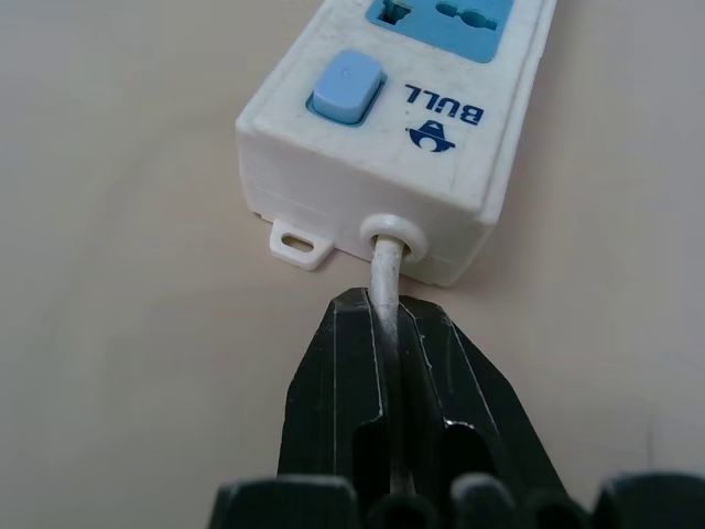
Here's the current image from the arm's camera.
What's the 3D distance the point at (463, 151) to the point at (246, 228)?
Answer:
approx. 6.5 cm
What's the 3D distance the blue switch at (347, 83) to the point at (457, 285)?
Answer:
approx. 6.3 cm
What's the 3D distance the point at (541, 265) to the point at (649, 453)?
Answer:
approx. 5.6 cm
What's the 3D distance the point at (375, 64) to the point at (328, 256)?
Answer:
approx. 5.1 cm
